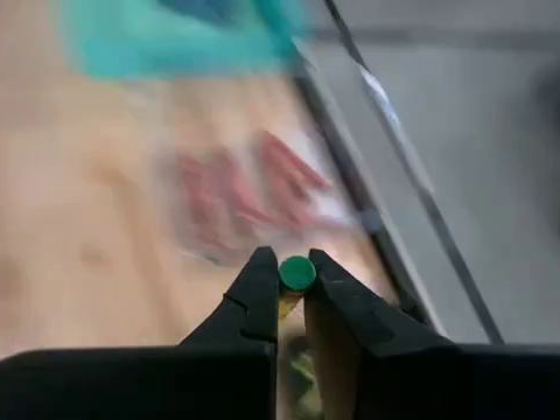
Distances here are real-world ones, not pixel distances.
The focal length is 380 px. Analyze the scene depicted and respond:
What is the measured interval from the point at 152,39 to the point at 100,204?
0.208 metres

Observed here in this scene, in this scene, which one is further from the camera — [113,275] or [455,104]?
[455,104]

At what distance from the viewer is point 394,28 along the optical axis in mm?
2180

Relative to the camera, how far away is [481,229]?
5.948ft

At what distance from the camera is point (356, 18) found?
6.658 feet

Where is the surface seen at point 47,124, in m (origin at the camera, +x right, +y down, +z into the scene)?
(-0.213, -0.079, 0.336)

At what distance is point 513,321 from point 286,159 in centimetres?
168.3

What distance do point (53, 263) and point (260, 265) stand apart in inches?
10.81

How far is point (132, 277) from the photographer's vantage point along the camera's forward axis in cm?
31.9

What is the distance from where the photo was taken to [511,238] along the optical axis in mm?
1878

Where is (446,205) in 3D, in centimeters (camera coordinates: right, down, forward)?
(76.2, -1.9, 177.4)

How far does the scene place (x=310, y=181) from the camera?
429 millimetres

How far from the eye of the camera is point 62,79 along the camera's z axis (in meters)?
0.358

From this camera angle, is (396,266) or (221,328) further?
(396,266)

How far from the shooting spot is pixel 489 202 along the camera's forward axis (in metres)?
1.917

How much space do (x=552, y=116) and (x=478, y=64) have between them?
1.991 feet

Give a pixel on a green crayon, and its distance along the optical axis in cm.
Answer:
(298,277), 9.2 cm

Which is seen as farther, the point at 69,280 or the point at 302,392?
the point at 302,392
